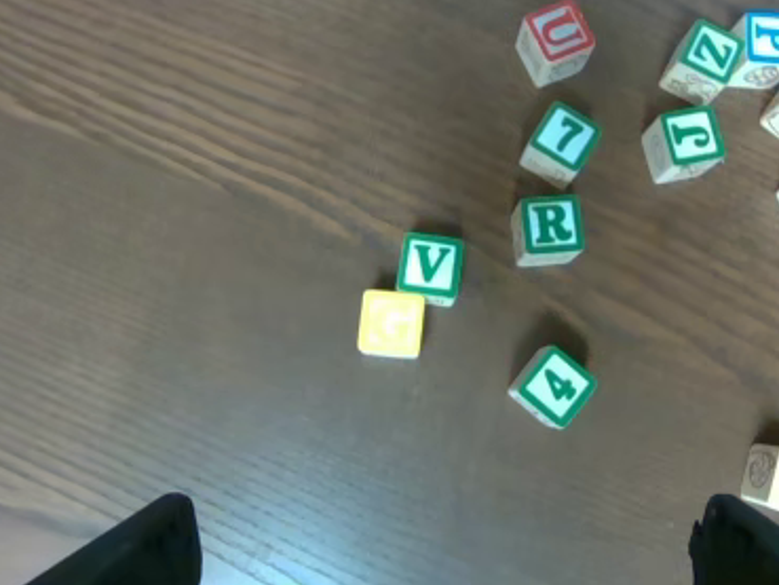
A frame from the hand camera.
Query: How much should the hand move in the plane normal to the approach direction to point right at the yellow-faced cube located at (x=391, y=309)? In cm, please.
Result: 2.4 to the left, 8.4 down
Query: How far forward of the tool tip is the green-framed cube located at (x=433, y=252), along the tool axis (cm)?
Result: 24.6
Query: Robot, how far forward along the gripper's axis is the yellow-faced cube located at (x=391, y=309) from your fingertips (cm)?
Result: 22.9
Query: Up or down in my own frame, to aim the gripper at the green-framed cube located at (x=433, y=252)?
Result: down
